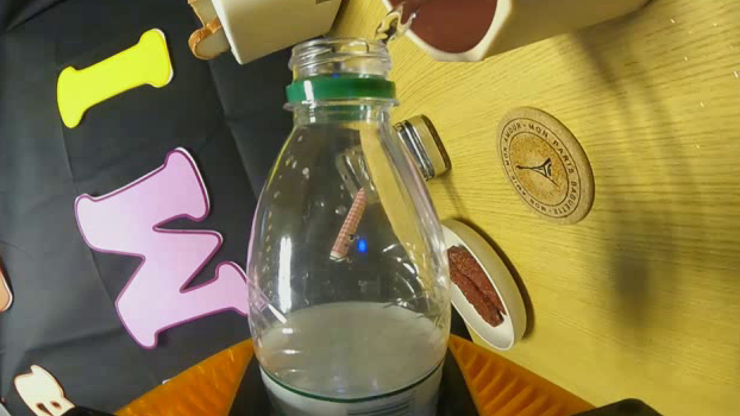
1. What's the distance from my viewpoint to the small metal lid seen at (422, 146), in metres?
0.434 m
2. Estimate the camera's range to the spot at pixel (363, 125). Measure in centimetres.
10.0 cm
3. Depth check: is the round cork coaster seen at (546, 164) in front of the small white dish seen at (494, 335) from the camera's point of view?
yes
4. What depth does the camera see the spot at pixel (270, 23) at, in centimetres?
38.4 cm
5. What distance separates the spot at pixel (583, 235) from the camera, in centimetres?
27.5 cm
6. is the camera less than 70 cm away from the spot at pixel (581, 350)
yes
